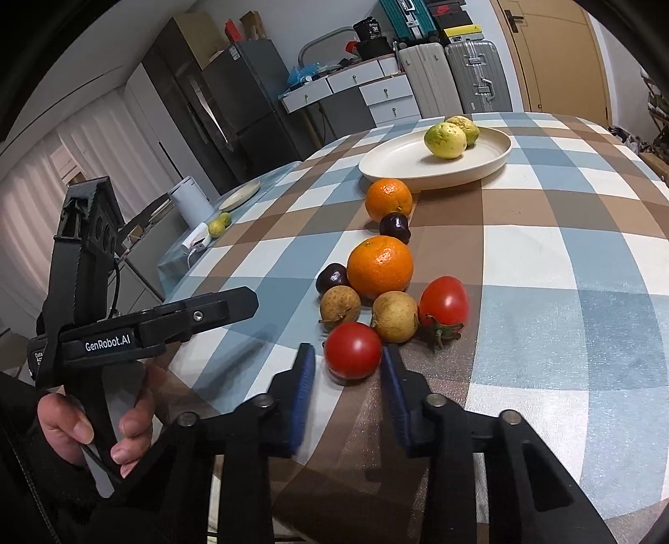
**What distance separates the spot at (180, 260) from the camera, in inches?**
31.6 inches or so.

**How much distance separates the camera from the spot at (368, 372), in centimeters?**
It's 12.5 centimeters away.

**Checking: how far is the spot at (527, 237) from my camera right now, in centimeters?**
It's about 15.4 centimeters away.

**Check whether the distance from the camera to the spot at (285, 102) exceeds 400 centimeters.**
no

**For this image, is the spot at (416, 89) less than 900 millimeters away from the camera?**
no

